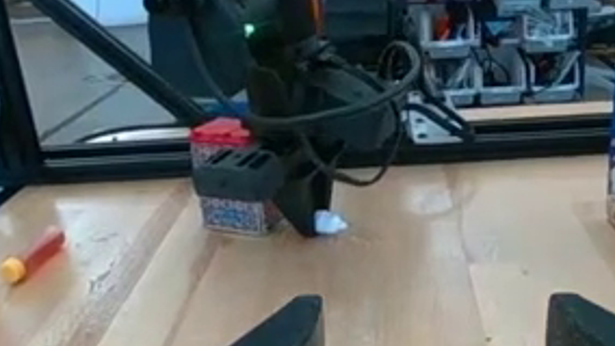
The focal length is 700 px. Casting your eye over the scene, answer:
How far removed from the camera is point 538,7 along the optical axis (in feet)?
7.02

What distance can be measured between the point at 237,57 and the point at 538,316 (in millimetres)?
235

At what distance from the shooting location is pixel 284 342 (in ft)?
0.28

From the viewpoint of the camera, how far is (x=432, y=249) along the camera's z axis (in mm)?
508

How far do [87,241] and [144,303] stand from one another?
132 millimetres

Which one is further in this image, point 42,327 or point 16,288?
point 16,288

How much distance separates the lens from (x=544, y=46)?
2182mm

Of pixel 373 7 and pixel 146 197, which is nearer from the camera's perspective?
pixel 373 7

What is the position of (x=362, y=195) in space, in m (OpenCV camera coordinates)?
(0.050, 0.021, 0.622)

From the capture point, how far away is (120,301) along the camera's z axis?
48.3cm

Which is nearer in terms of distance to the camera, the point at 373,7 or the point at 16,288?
the point at 16,288

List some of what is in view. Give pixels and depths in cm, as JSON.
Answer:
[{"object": "table", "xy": [416, 318], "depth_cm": 42.3}]

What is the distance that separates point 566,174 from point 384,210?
176 millimetres

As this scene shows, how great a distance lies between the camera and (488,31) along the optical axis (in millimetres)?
2225

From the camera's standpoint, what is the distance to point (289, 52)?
45.7 cm

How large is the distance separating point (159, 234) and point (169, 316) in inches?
5.40

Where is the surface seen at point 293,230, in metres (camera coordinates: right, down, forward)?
(-0.010, 0.047, 0.567)

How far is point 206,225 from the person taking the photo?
585 mm
